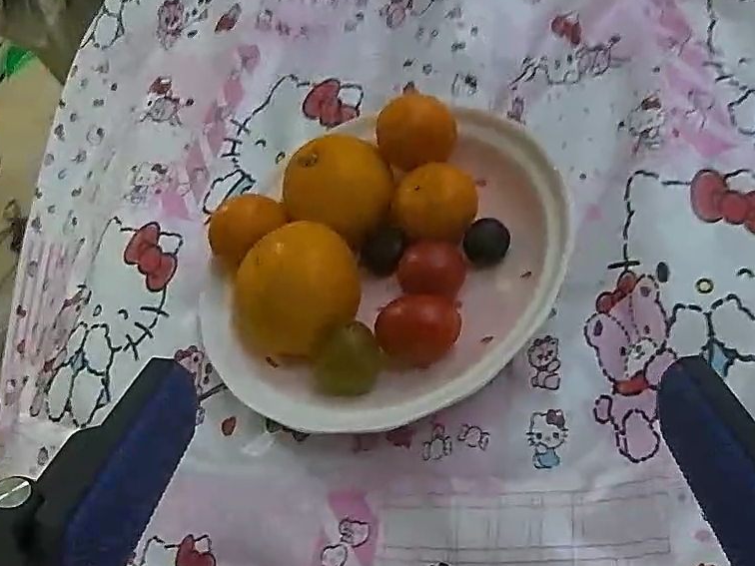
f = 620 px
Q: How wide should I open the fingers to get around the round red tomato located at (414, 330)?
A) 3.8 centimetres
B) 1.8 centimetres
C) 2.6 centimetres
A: A
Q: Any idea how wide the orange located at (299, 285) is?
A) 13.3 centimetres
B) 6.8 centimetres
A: B
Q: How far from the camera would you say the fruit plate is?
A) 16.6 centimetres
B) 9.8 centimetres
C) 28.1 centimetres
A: C
